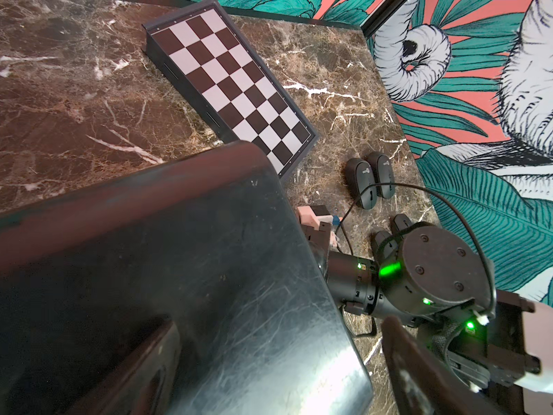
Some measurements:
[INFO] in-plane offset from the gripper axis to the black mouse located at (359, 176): Right by 148 mm, then down by 67 mm.
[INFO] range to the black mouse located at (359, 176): 427 mm.
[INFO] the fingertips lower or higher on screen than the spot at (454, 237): Lower.
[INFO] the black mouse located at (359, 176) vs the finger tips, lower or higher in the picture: Higher.
